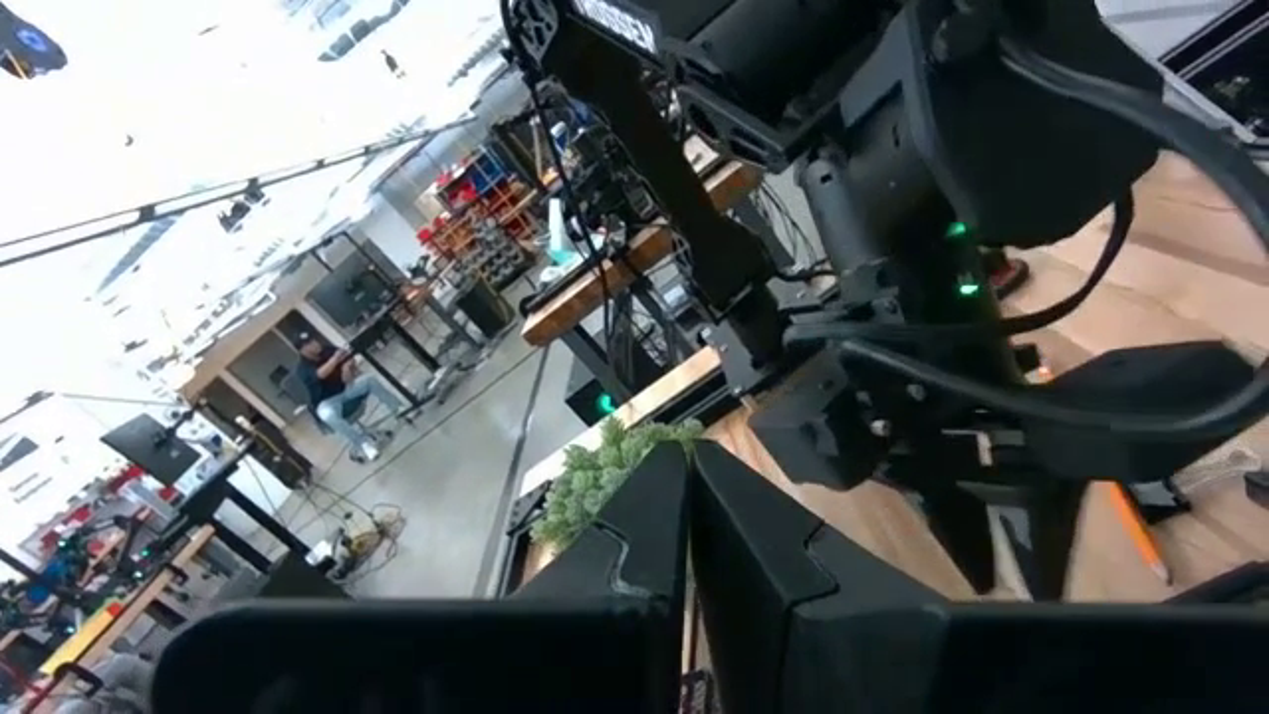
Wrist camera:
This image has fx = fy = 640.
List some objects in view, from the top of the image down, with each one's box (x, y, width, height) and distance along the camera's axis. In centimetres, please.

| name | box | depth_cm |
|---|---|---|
| wooden workbench | [521, 161, 242, 184] | 166.6 |
| black standing desk | [349, 296, 91, 124] | 550.7 |
| black computer monitor | [101, 415, 97, 71] | 369.5 |
| green succulent plant | [531, 416, 173, 133] | 45.7 |
| black standing desk | [153, 440, 156, 131] | 368.5 |
| wooden workbench | [30, 526, 184, 188] | 273.9 |

